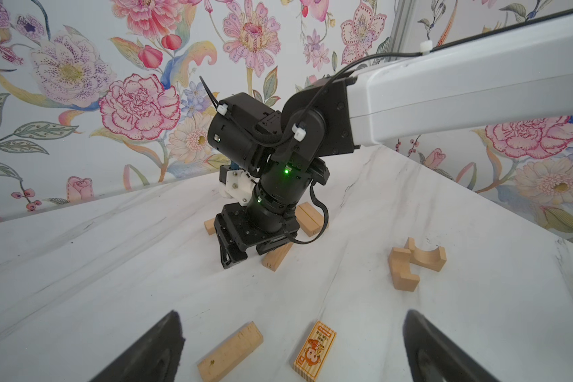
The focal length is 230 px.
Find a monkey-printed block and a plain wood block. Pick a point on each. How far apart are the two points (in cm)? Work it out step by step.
Monkey-printed block: pixel (313, 353), depth ≈ 27.3 cm
Plain wood block: pixel (215, 367), depth ≈ 25.9 cm
Difference in the image plane ≈ 11.4 cm
Depth difference = 27.3 - 25.9 = 1.4 cm
Straight-line distance = √(difference in the image plane² + depth difference²) = √(11.4² + 1.4²) = 11.5 cm
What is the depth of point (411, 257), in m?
0.399
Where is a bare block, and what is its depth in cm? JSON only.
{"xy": [432, 259], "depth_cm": 39.4}
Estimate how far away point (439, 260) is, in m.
0.381
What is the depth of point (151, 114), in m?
0.521
